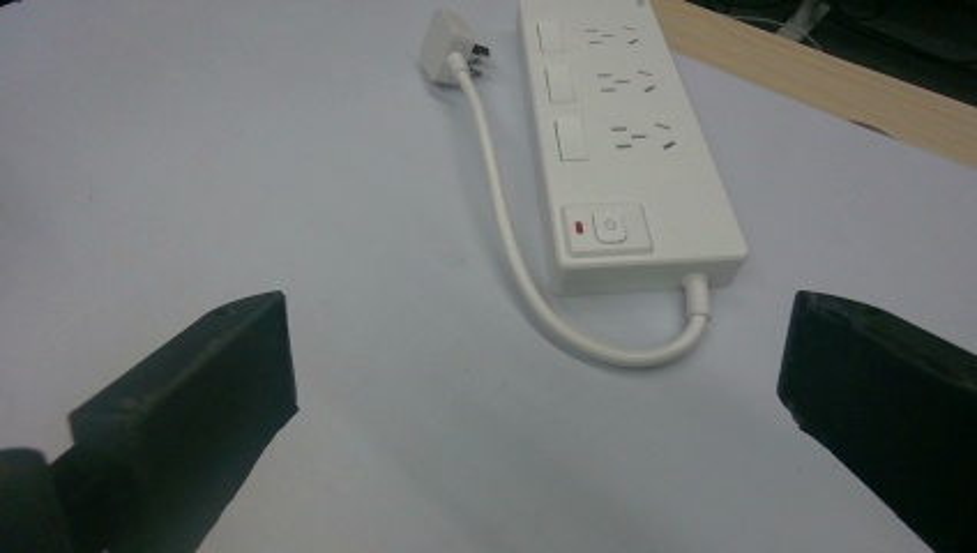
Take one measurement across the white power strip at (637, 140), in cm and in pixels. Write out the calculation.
Real size ≈ 8.5 cm
Endpoints: (539, 153), (701, 133)
Size in the image = √((701 - 539)² + (153 - 133)²) = 163 px
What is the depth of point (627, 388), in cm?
21.3
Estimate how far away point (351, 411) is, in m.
0.210
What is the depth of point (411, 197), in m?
0.271
